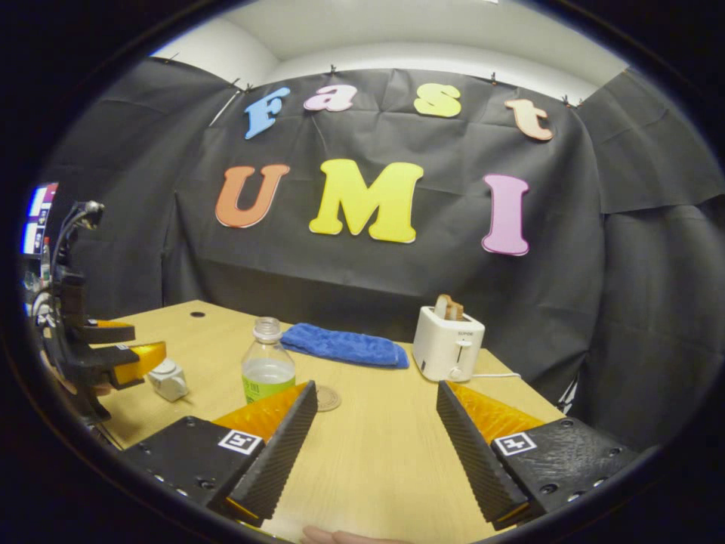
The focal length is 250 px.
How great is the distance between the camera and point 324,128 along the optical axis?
85.4 centimetres

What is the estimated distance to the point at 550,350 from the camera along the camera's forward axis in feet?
1.912

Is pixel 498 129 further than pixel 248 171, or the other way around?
pixel 248 171

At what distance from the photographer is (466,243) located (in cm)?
69.1

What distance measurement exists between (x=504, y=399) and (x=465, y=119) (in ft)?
3.549

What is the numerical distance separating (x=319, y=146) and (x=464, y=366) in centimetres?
98.0

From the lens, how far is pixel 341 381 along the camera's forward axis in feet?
1.510

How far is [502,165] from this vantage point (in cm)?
67.8

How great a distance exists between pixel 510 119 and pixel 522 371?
112.6 centimetres

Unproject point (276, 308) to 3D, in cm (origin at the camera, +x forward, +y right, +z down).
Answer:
(82.2, -30.9, 14.6)

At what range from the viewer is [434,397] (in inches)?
16.13

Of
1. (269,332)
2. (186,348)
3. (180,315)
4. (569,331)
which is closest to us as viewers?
(269,332)

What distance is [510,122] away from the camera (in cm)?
67.6

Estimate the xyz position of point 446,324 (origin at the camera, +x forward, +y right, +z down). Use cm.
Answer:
(47.6, 17.6, 12.5)

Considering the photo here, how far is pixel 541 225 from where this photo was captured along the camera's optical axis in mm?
616

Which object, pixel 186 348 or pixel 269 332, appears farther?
pixel 186 348

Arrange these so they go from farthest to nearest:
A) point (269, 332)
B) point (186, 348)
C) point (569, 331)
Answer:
1. point (569, 331)
2. point (186, 348)
3. point (269, 332)

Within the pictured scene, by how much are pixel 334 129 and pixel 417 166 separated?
0.408 metres

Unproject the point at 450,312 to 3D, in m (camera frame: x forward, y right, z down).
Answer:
(0.552, 0.212, 0.111)

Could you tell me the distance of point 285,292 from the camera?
815mm

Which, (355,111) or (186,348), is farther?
(355,111)

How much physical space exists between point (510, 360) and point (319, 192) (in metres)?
0.929

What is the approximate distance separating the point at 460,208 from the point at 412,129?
0.427 m
